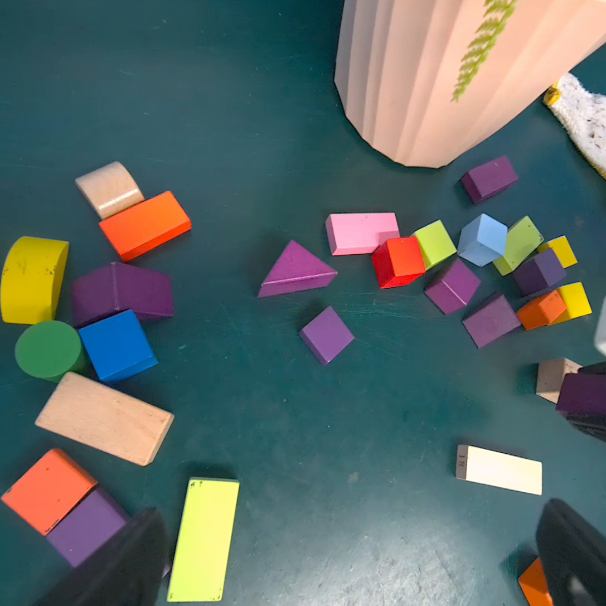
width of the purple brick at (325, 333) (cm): 3.0
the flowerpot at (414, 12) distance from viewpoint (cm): 22.7
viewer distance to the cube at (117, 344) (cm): 21.4
